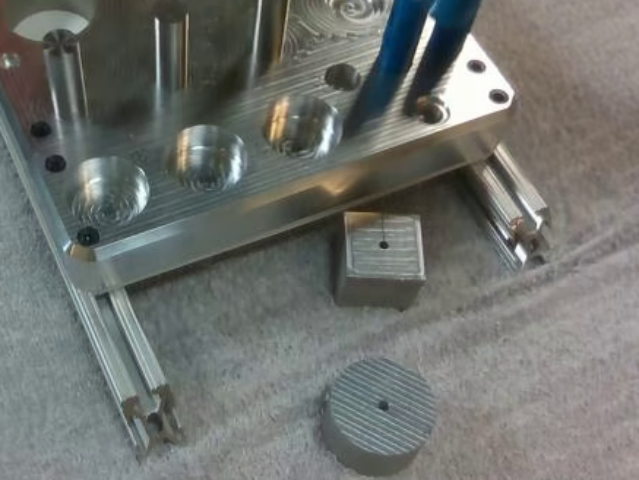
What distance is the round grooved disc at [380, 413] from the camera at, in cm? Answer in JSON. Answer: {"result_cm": 40.8}
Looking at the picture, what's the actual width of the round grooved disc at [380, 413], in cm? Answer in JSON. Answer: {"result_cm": 4.9}
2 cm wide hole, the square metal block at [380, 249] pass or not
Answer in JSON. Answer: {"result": false}
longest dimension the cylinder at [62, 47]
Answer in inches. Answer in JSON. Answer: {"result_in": 1.8}
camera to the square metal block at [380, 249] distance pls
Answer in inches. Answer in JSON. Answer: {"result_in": 17.6}
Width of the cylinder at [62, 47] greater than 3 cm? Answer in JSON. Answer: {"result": false}
